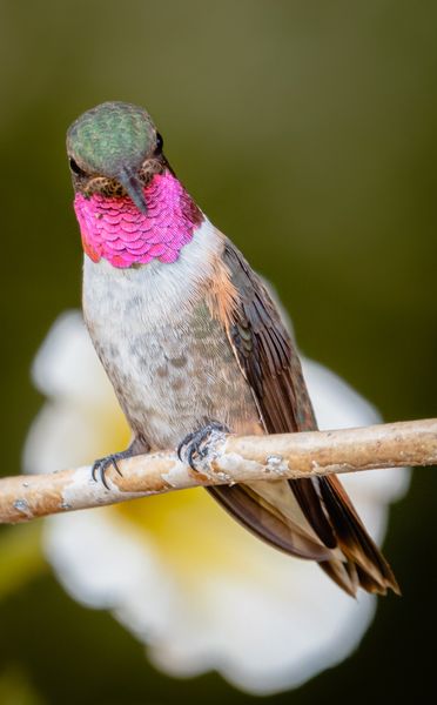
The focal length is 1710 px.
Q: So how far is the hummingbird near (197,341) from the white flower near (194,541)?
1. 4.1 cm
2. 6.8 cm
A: 1
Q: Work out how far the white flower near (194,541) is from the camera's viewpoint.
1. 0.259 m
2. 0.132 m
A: 1
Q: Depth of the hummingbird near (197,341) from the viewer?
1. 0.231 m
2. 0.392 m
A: 1
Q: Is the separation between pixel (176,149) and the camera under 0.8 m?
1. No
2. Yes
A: 2
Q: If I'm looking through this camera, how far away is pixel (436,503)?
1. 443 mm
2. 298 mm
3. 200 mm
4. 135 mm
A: 2
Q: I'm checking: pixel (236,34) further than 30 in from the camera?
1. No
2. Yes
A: 1
